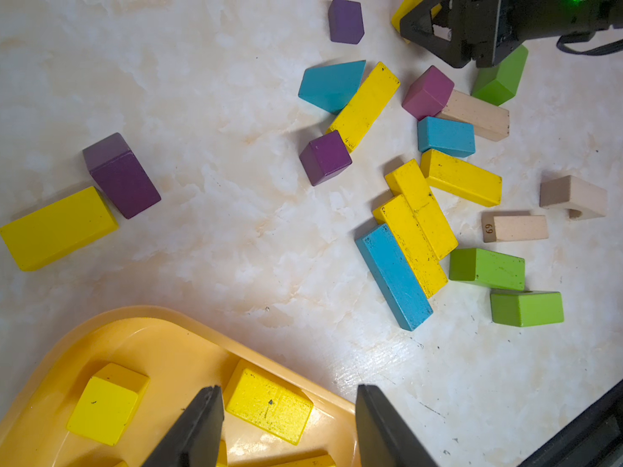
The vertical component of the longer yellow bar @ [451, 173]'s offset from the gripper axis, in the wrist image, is 1.7 cm up.
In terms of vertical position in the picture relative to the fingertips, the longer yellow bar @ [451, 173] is further up.
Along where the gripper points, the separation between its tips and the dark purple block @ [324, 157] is 17.3 cm.
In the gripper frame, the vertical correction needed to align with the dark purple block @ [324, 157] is 4.2 cm up.
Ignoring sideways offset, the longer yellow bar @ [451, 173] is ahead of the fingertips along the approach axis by 22.1 cm.
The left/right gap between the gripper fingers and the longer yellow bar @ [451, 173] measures 16.4 cm to the right.
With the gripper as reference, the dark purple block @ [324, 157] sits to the right.
